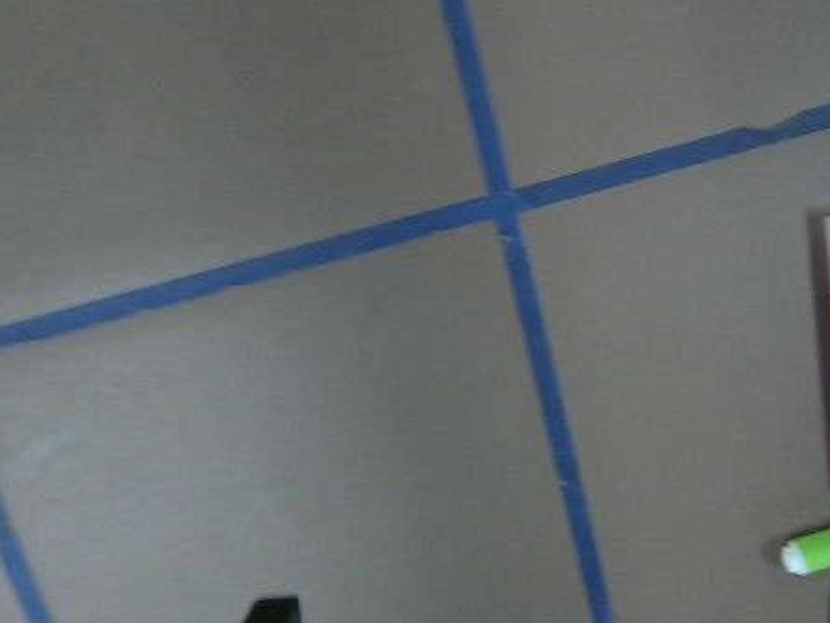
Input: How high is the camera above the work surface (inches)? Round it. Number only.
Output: 14
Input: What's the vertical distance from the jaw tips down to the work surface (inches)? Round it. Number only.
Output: 8
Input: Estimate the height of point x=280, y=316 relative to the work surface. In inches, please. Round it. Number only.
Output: 0
